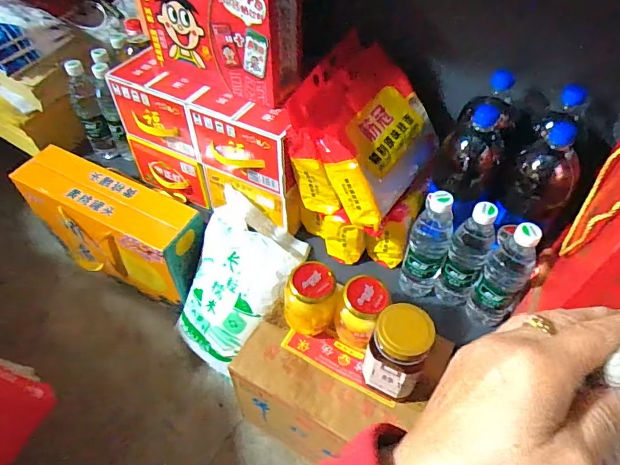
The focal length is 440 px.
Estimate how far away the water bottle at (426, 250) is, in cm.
73.6
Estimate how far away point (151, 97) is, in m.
0.807
